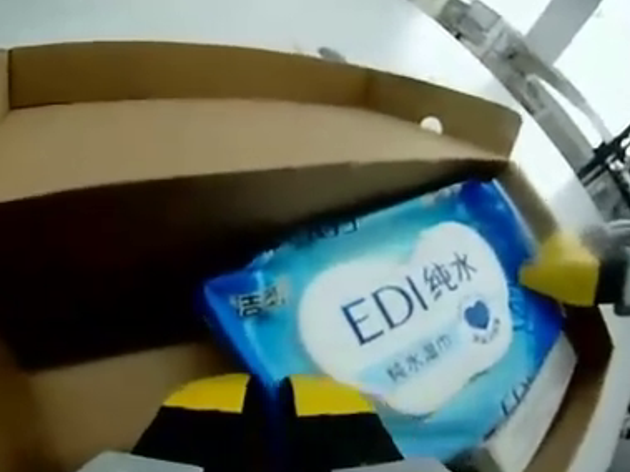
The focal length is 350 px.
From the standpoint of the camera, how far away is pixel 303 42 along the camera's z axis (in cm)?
38.1

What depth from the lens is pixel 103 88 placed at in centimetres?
17.8

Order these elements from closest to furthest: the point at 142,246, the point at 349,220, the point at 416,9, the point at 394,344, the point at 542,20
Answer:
the point at 142,246, the point at 394,344, the point at 349,220, the point at 416,9, the point at 542,20

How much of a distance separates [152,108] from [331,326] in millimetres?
148

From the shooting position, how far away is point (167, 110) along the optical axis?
17.0cm

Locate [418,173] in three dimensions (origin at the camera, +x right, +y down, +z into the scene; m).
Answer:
(0.049, -0.029, 0.160)

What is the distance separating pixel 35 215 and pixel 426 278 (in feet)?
0.49

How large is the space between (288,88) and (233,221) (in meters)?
0.18

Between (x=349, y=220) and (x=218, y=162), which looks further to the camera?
(x=349, y=220)

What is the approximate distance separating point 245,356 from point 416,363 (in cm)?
6.4

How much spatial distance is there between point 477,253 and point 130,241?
0.16 meters

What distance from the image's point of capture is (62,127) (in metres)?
0.12

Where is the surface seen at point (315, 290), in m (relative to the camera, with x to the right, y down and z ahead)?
(0.000, 0.020, 0.128)

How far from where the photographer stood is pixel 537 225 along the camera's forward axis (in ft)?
0.66

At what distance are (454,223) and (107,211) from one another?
0.16m

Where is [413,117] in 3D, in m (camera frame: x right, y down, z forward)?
(0.085, -0.098, 0.277)

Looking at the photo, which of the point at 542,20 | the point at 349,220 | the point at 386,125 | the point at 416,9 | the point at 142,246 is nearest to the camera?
the point at 142,246

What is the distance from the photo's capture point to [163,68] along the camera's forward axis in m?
0.20

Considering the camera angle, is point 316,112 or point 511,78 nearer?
point 316,112

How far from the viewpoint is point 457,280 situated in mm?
157

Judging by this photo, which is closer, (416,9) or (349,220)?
(349,220)

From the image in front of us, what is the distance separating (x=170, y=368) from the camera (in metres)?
0.14

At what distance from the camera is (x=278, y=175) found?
111 mm
